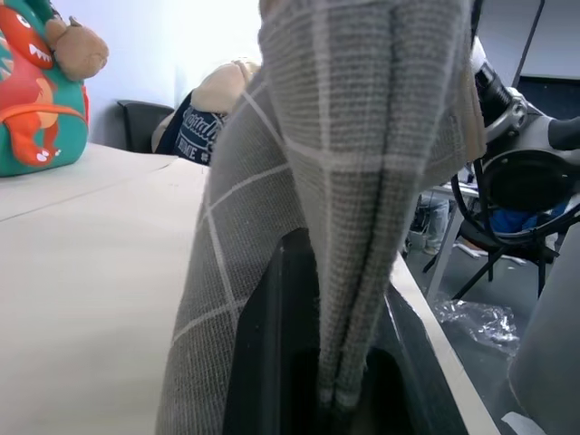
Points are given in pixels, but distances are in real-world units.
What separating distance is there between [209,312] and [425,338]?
0.165 ft

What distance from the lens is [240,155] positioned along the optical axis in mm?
116

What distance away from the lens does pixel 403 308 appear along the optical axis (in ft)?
0.222

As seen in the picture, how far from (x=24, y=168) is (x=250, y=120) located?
0.440 m

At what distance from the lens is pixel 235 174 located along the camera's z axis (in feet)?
0.371

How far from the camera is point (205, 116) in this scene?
2.921 ft

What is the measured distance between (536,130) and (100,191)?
45.3cm

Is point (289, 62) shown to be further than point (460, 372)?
No

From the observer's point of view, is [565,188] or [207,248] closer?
[207,248]

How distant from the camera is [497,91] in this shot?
27.9 centimetres

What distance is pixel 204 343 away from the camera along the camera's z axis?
0.274 feet

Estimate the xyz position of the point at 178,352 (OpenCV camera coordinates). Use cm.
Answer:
(-2.7, 3.3, 8.9)

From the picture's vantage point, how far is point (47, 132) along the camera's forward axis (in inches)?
17.46

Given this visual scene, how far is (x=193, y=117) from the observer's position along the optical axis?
0.903 metres

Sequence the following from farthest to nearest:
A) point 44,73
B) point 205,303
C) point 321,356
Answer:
point 44,73 > point 205,303 > point 321,356

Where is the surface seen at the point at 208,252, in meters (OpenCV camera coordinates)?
(-0.022, 0.009, 0.101)

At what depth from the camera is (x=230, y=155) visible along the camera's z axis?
11.9 centimetres

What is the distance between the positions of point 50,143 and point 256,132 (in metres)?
0.452

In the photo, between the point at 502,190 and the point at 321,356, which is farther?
the point at 502,190

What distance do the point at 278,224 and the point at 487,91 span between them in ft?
0.853

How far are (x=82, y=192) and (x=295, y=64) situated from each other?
433 millimetres

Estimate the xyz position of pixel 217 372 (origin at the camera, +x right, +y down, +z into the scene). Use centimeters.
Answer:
(-1.5, 3.3, 7.7)

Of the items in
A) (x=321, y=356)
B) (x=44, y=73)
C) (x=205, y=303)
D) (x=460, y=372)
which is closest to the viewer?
(x=321, y=356)
